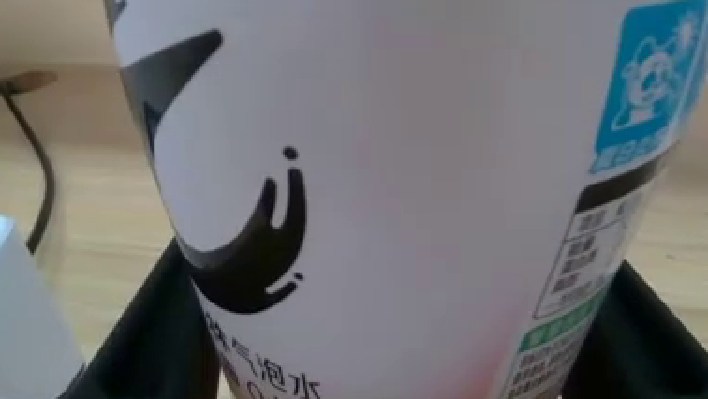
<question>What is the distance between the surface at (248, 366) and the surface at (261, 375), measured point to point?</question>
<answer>0.2 cm.</answer>
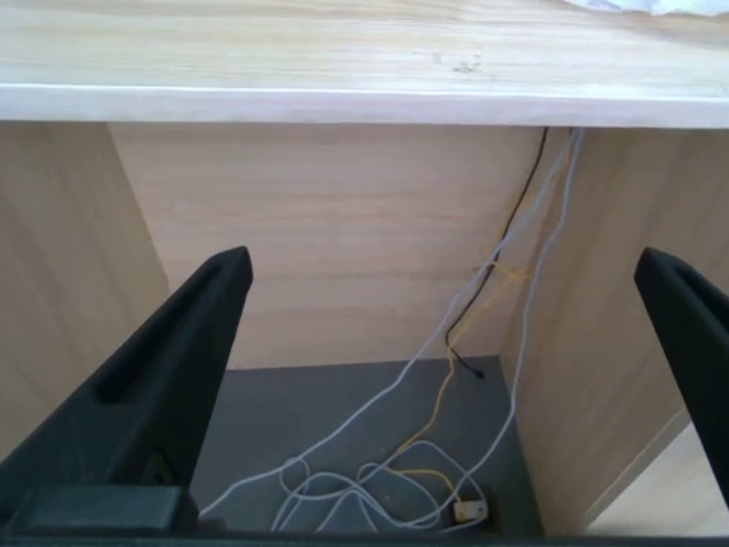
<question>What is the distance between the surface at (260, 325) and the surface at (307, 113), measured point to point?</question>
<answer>91.3 cm.</answer>
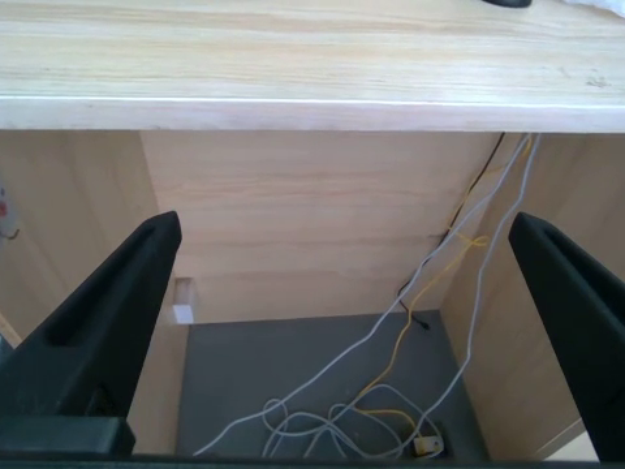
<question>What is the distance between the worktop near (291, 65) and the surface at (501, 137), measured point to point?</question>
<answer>71.2 cm.</answer>
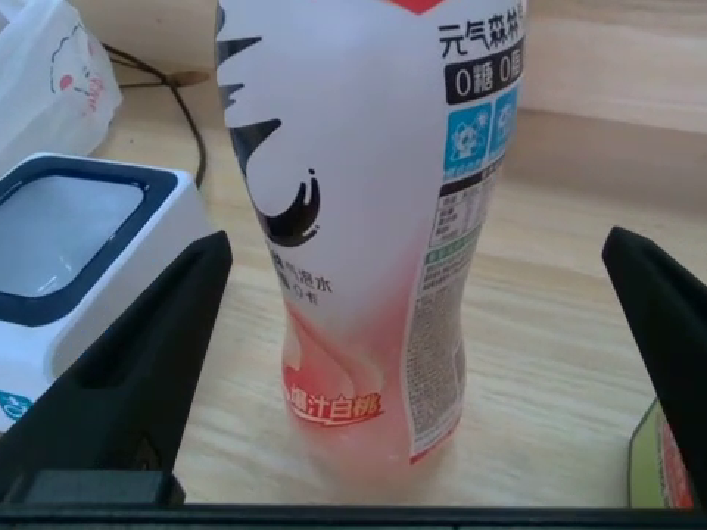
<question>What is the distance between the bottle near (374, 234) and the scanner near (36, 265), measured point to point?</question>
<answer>17.5 cm.</answer>
